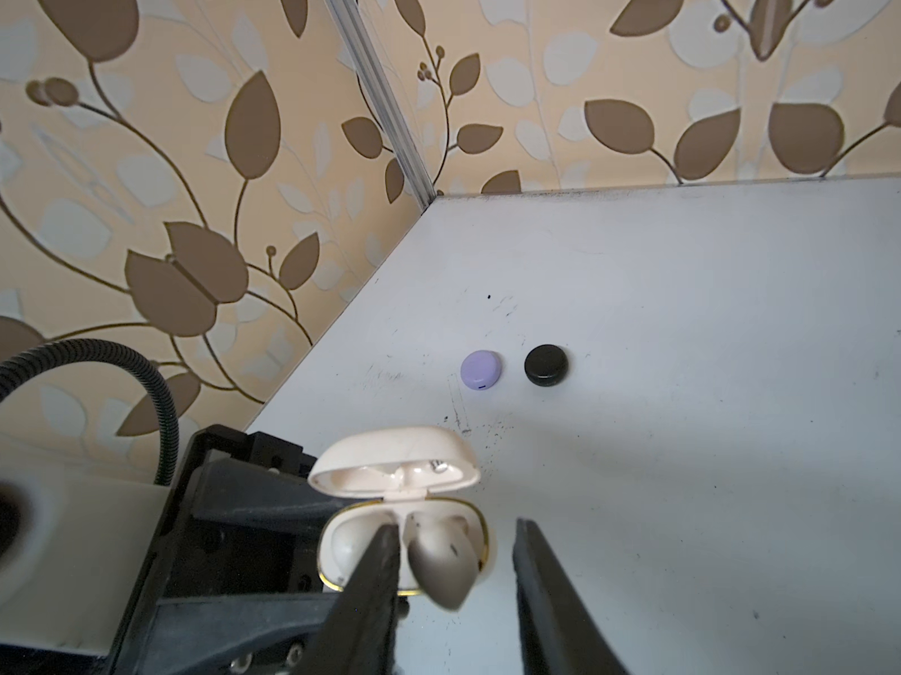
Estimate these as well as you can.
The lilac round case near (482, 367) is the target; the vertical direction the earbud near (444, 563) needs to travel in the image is up.
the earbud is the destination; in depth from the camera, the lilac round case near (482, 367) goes closer
